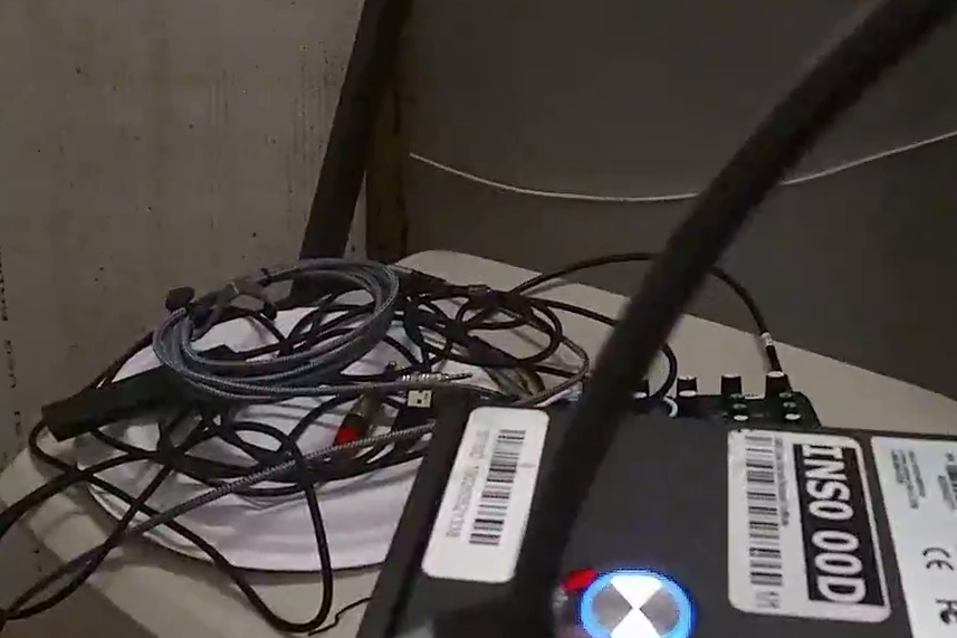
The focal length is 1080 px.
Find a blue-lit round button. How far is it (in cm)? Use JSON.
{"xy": [638, 607], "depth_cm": 17.1}
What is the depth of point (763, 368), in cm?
66.3
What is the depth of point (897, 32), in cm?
7.9
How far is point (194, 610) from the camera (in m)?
0.488
